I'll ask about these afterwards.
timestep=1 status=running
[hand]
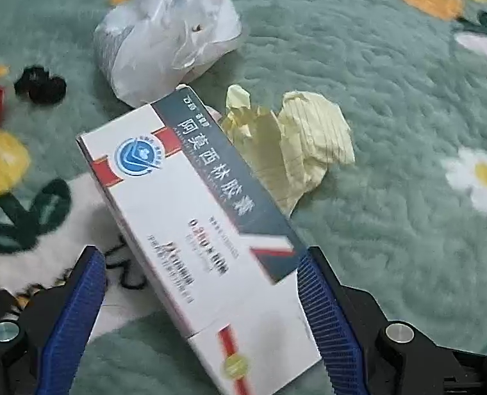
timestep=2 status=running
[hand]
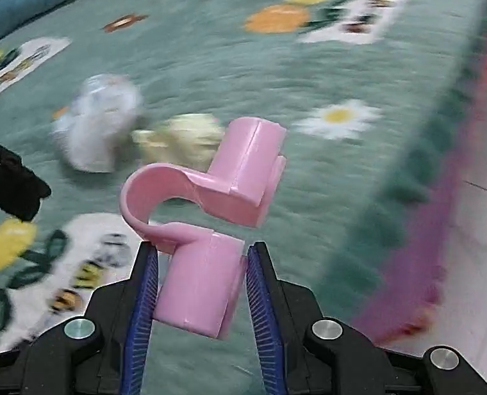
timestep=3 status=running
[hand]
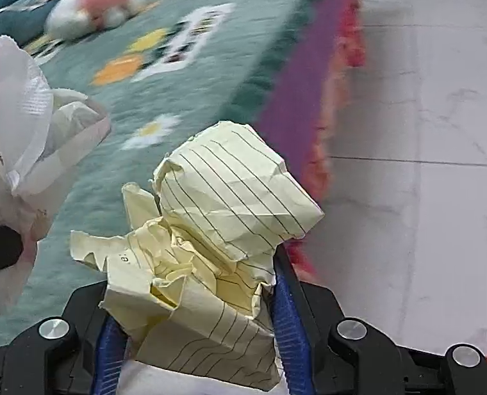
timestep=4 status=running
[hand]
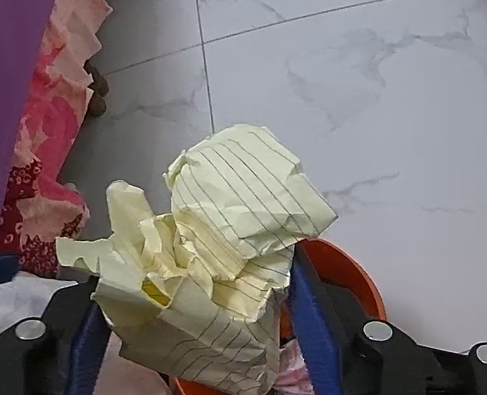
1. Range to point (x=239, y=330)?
10.1 cm.
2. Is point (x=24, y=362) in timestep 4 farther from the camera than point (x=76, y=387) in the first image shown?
No.
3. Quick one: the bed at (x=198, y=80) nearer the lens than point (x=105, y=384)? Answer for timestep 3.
No.
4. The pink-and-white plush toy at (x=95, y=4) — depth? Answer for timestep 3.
80.4 cm.
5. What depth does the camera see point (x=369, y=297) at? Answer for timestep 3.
81.4 cm.
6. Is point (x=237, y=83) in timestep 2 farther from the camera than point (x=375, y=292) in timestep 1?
Yes.
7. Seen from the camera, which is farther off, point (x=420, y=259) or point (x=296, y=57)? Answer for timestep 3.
Point (x=420, y=259).
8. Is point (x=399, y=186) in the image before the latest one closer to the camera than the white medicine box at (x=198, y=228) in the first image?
No.
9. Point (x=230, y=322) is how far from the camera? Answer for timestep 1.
14.8 cm.
